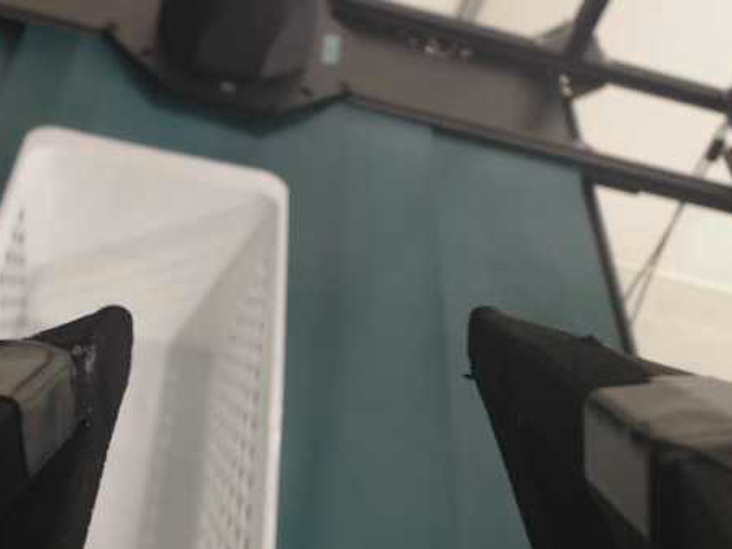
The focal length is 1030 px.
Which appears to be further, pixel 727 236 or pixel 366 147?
pixel 727 236

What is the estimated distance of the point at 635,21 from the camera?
5.327ft

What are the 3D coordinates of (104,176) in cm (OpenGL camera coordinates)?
(-14.0, 5.3, -54.6)

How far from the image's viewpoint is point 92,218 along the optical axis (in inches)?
22.06

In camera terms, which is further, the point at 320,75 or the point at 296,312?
the point at 320,75

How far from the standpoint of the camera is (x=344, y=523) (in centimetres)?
56.2

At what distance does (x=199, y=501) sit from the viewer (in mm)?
539

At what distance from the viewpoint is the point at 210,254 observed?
585 millimetres

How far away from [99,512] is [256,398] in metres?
0.111

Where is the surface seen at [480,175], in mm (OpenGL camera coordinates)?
(94, 81, -847)

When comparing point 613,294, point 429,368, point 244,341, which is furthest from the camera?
point 613,294

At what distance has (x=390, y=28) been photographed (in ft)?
3.224

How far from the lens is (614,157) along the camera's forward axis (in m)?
0.932

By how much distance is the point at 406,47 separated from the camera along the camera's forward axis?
0.968m

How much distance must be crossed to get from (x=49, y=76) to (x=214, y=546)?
0.427 metres

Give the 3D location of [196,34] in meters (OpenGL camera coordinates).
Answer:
(-0.131, 0.186, -0.792)

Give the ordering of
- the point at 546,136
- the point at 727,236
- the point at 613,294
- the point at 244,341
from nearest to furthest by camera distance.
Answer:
the point at 244,341 < the point at 613,294 < the point at 546,136 < the point at 727,236

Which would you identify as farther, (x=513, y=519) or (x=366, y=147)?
(x=366, y=147)

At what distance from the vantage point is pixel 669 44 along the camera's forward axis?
164.8 centimetres

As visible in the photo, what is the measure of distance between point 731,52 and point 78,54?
1.194m

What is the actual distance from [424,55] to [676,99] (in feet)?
0.940

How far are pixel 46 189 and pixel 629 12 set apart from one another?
127.1 centimetres

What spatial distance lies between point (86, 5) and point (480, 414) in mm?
480
